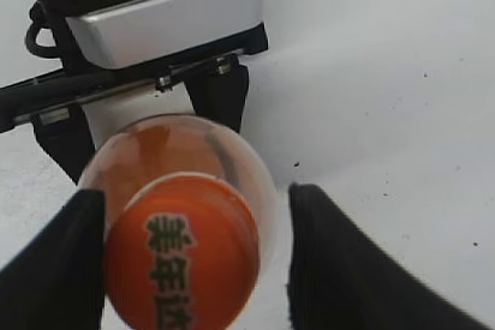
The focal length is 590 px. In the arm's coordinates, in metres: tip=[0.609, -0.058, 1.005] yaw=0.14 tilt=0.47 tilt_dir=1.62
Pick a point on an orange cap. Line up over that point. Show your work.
Orange cap: pixel (178, 258)
Where the gripper would land: (199, 237)
Gap right in the picture ≈ -0.005 m
Gap up in the picture ≈ -0.001 m
Picture right, in the arm's axes = (cos(yaw), sin(yaw)) = (cos(0.14), sin(0.14)) = (0.990, 0.140)
Picture up, in the arm's axes = (-sin(yaw), cos(yaw)) = (-0.140, 0.990)
Move = gap right * picture right + gap up * picture up = -0.005 * (0.990, 0.140) + (-0.001) * (-0.140, 0.990) = (-0.005, -0.002) m
Target = tip + move = (0.609, -0.058) + (-0.005, -0.002) = (0.604, -0.060) m
Length of the move = sqrt((-0.005)^2 + (-0.002)^2) = 0.005 m
Already lined up (within 0.02 m)? 0.005 < 0.02, so yes
